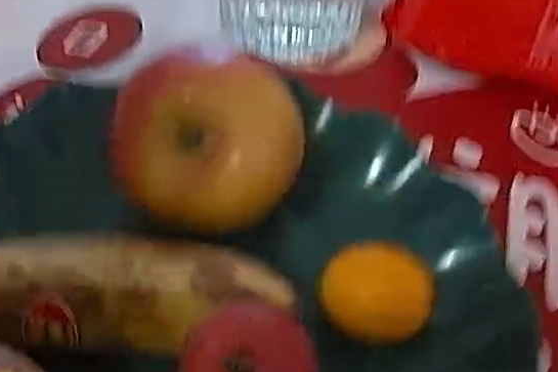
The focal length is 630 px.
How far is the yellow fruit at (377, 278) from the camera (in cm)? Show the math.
True size ≈ 3.2 cm
Endpoints: (377, 242), (377, 343)
Size in the image = 343 - 242 = 101 px
Distance from the camera = focal length * true size / size in the image = 630 * 3.2 / 101 = 20.0 cm
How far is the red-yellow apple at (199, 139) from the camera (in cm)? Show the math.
True size ≈ 6.3 cm
Endpoints: (112, 125), (303, 157)
Size in the image = sqrt((303 - 112)^2 + (157 - 125)^2) = 194 px
Distance from the camera = focal length * true size / size in the image = 630 * 6.3 / 194 = 20.5 cm
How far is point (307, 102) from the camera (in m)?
0.238
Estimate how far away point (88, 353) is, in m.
0.203
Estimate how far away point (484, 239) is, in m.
0.199
